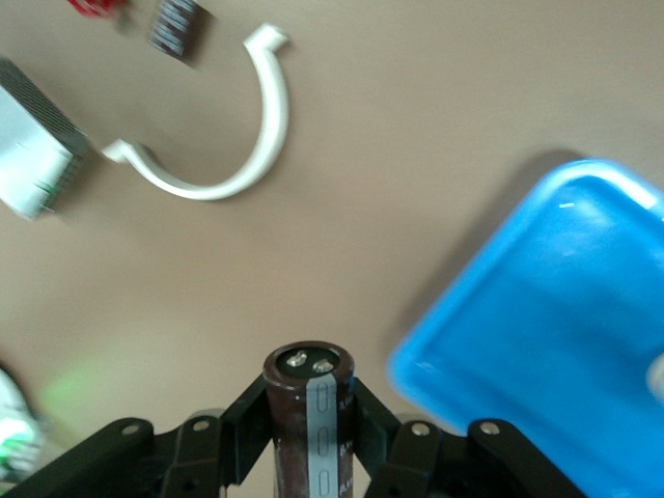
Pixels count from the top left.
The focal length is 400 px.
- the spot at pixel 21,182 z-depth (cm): 39
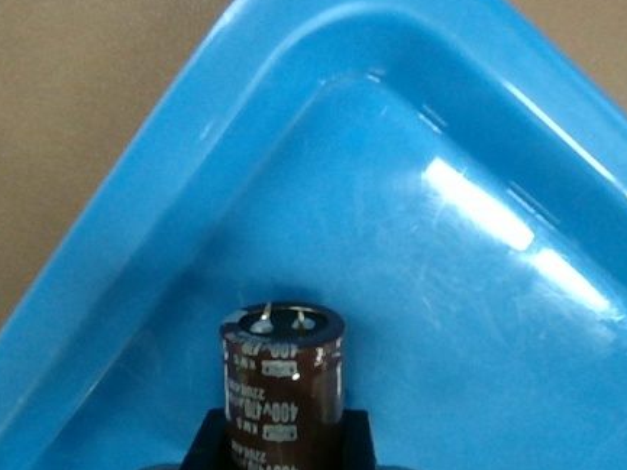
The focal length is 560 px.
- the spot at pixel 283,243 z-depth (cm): 15
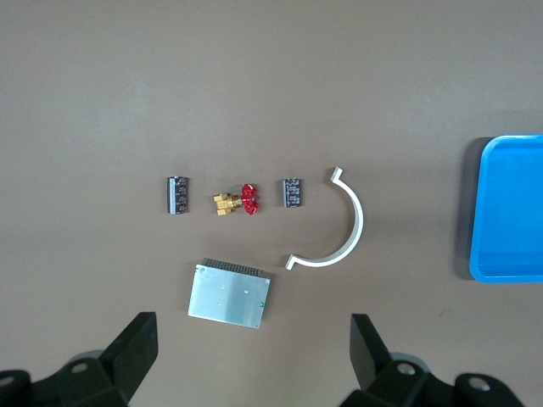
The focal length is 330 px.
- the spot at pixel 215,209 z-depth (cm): 58
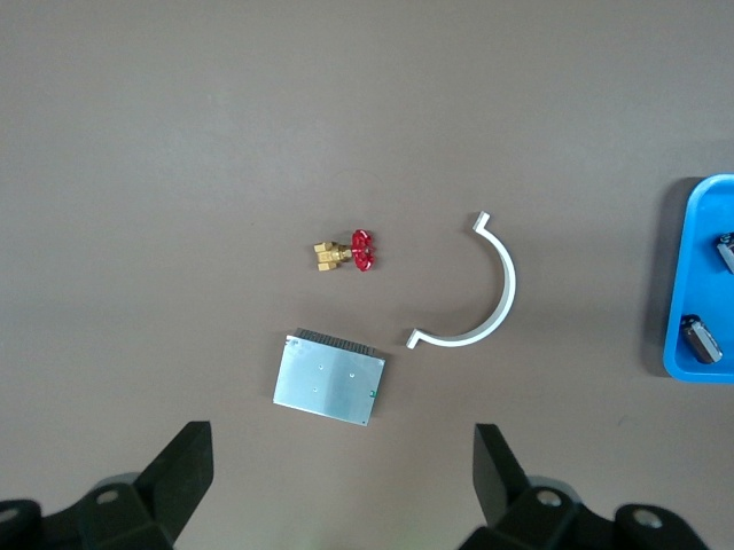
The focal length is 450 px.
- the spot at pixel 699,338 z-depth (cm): 56
